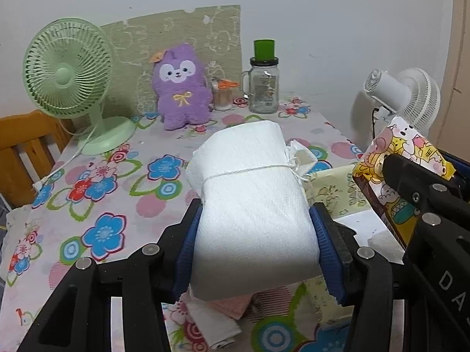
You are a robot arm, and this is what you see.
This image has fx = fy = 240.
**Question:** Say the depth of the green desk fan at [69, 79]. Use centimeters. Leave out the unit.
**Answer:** 34

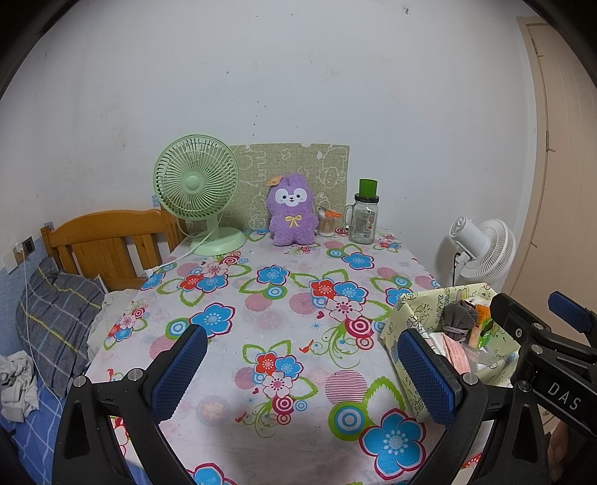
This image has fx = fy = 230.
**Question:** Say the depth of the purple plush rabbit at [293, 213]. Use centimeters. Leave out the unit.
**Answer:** 63

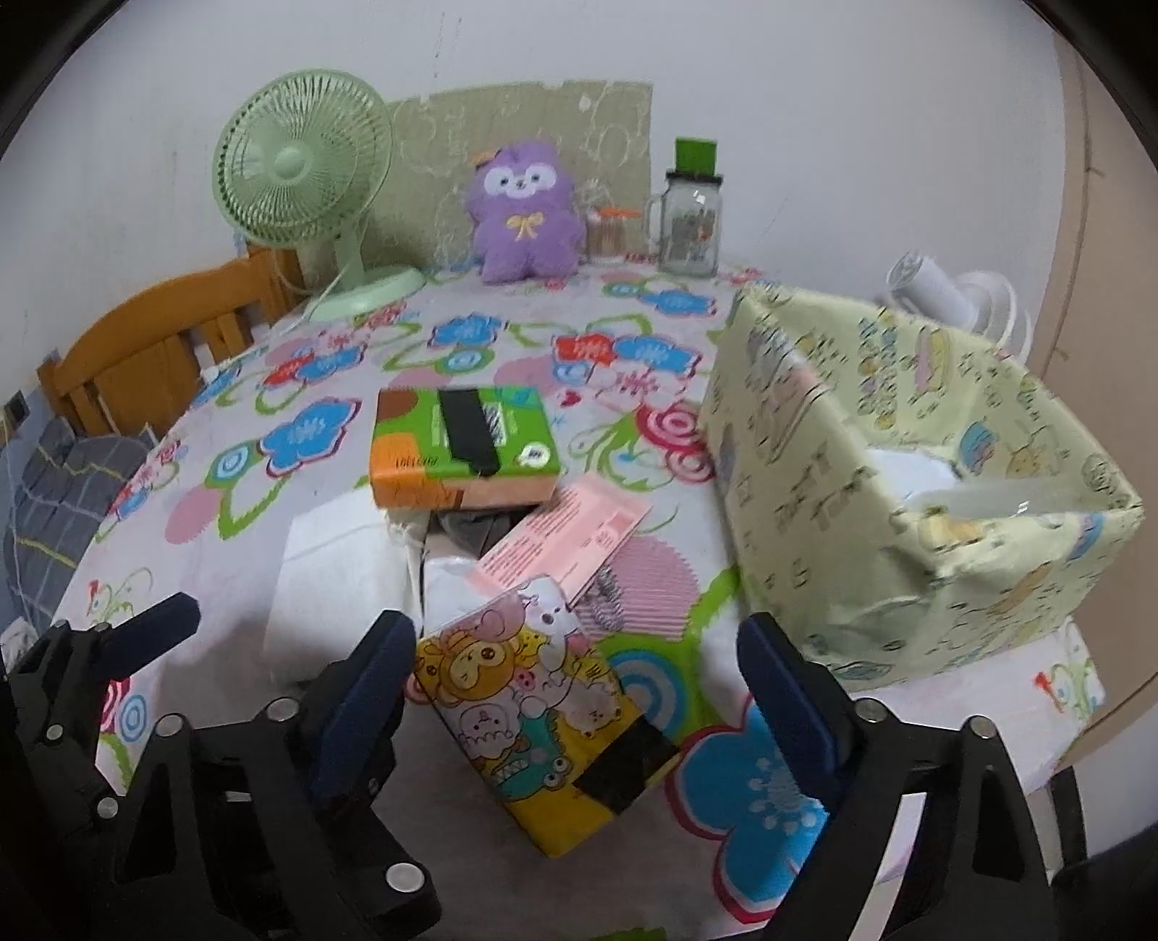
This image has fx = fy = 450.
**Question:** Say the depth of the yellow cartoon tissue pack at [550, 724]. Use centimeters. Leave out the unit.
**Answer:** 11

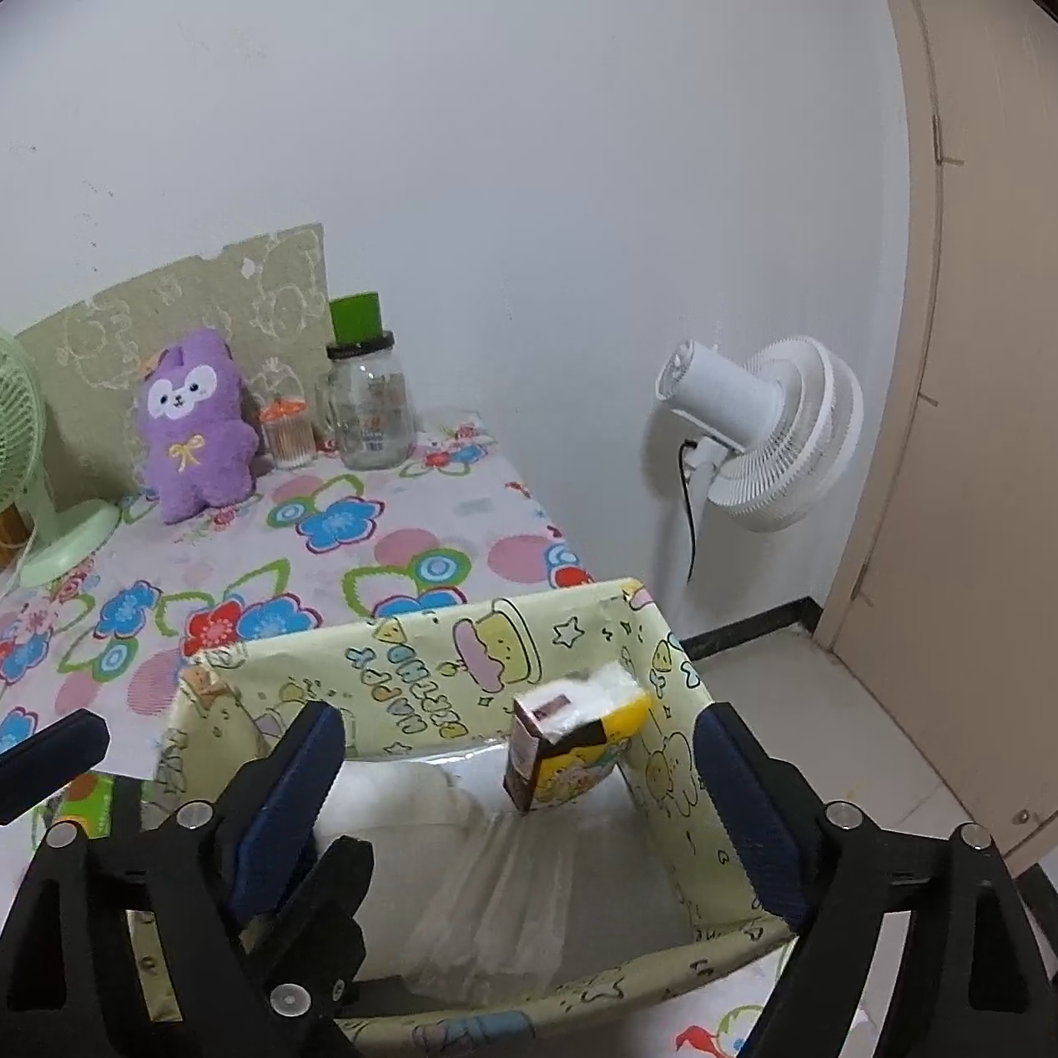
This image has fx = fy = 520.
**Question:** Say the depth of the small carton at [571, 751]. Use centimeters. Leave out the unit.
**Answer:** 18

